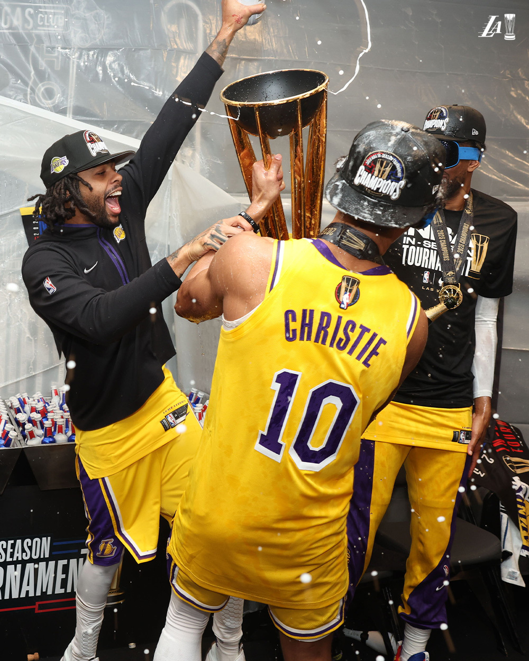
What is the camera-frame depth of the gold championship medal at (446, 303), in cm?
202.3
